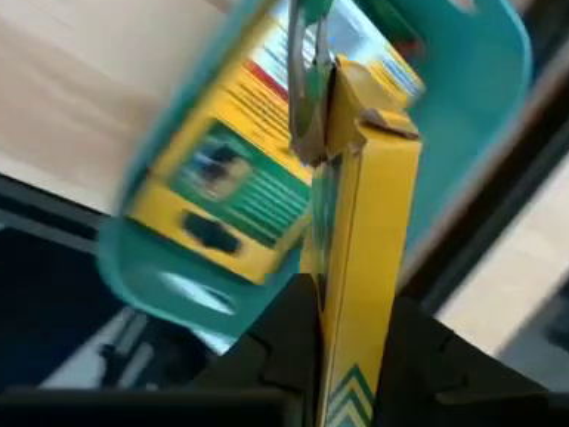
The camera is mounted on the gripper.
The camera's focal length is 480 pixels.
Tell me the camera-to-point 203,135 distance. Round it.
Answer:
18 cm
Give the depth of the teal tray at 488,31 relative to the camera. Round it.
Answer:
17 cm
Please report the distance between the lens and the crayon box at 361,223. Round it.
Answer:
6 cm
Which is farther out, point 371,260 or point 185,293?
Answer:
point 185,293
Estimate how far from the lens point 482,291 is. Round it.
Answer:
33 cm
